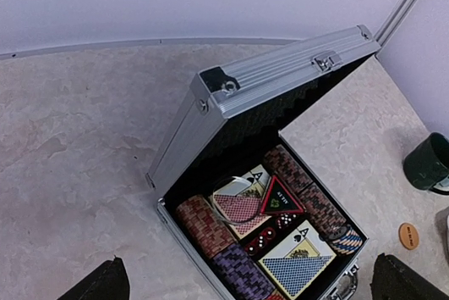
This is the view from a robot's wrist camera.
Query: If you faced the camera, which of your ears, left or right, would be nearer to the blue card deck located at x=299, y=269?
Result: left
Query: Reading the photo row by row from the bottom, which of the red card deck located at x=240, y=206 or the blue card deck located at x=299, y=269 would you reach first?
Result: the blue card deck
